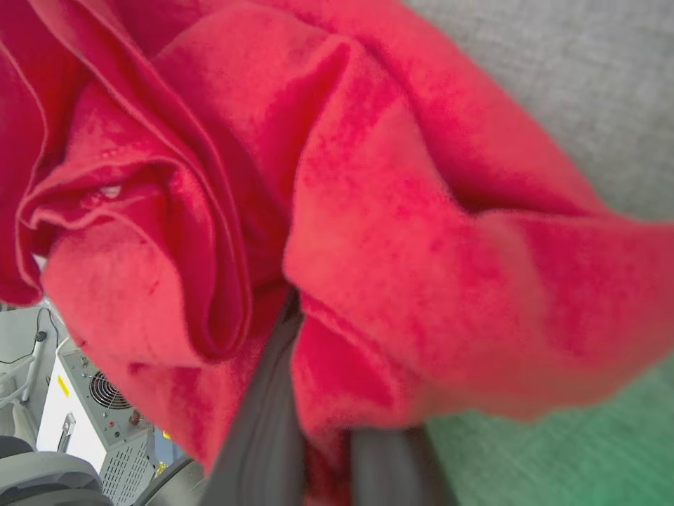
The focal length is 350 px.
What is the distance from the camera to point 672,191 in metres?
0.059

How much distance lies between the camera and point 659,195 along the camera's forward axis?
0.061 m

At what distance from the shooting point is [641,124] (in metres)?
0.061

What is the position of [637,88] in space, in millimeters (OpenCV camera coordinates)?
(53, -29, 60)

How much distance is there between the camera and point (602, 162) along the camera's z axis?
65mm

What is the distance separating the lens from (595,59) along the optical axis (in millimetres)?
62

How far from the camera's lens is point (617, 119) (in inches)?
2.46

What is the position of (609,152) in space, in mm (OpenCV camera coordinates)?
(50, -19, 64)

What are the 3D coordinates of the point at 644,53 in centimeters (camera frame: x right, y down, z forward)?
(5.3, -3.4, 5.8)

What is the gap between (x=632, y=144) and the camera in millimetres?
62

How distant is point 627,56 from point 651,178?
2.2cm

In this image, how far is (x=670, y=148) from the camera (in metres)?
0.058

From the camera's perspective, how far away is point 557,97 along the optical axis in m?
0.067
